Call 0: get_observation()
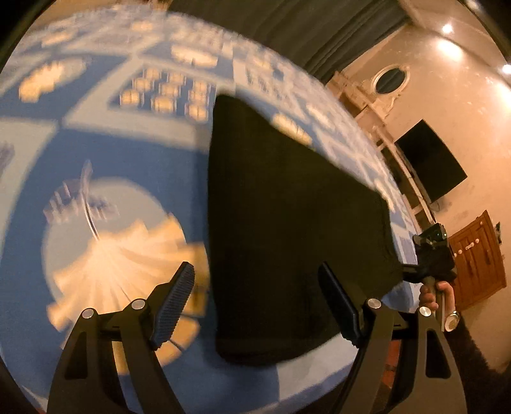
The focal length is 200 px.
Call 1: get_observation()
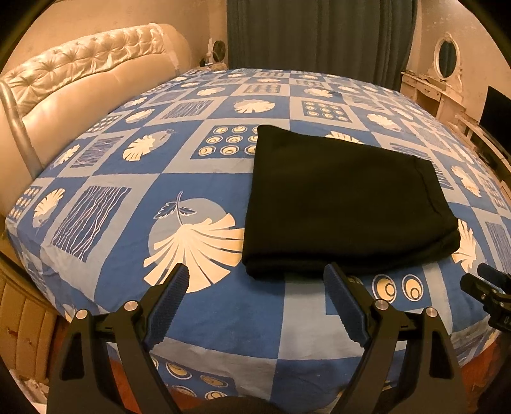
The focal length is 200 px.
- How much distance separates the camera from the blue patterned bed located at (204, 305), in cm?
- It's about 16.6 centimeters away.
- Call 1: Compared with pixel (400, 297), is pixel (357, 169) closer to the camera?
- no
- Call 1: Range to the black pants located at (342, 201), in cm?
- It's roughly 19.1 centimeters from the lens.
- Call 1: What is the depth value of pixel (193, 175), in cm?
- Around 30.4 centimeters.
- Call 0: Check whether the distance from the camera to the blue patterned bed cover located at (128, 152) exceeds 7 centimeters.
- yes
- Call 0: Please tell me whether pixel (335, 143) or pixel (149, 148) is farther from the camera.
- Pixel (335, 143), I'd say.
